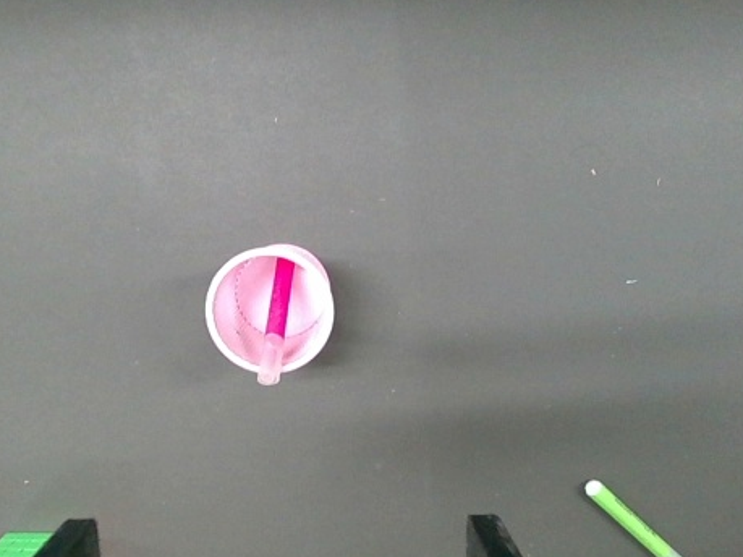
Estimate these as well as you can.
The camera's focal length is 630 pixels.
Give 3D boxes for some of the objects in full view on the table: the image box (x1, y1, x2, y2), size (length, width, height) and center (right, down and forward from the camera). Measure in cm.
1. pink cup: [206, 244, 333, 372], [8.8, 8.7, 9.2], [-7.4, 2.0, 48.7] cm

